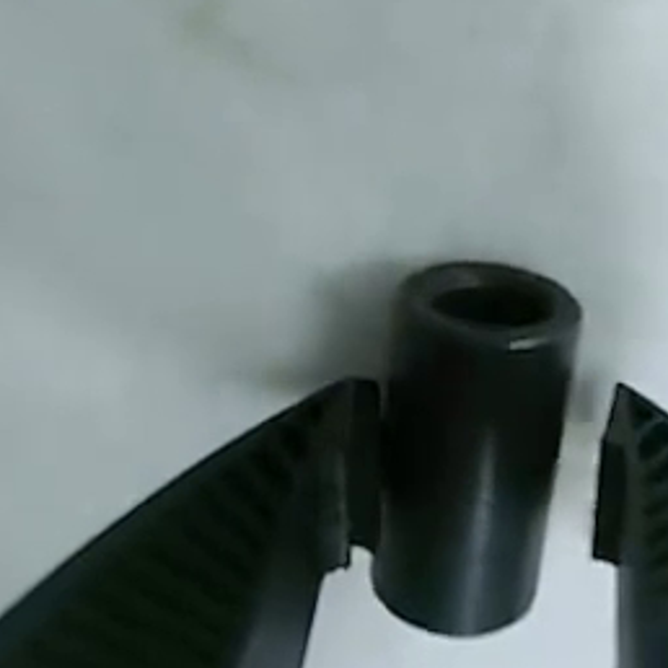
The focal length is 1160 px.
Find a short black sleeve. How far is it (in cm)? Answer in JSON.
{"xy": [477, 387], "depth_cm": 12.4}
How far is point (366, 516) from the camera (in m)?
0.135
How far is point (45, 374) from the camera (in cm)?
15.0
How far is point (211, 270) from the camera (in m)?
0.143
